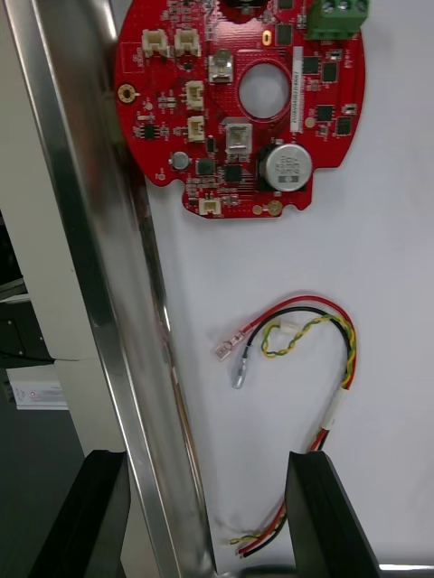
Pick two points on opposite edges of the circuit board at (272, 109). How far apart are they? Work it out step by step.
Actual size ≈ 9.0 cm
Opposite edges: (117, 109), (361, 109)
Size in pixels = 361 − 117 = 244 px
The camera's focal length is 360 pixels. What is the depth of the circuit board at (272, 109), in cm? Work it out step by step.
Depth = focal length × actual size / size in pixels = 360 × 9.0 / 244 = 13.3 cm
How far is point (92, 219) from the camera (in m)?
0.129
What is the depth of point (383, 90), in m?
0.130
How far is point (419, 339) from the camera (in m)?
0.157
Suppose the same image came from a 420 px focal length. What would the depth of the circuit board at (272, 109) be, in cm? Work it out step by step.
Depth = focal length × actual size / size in pixels = 420 × 9.0 / 244 = 15.5 cm
